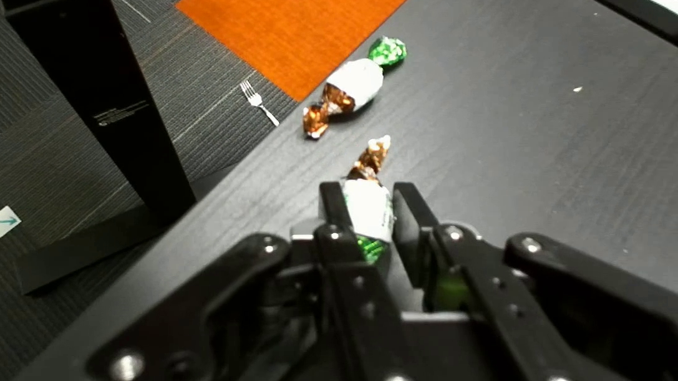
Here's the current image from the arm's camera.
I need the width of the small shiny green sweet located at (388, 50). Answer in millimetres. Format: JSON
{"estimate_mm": 16}

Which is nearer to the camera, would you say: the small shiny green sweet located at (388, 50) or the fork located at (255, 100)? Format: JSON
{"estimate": "small shiny green sweet"}

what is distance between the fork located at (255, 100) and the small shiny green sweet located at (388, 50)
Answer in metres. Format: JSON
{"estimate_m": 0.888}

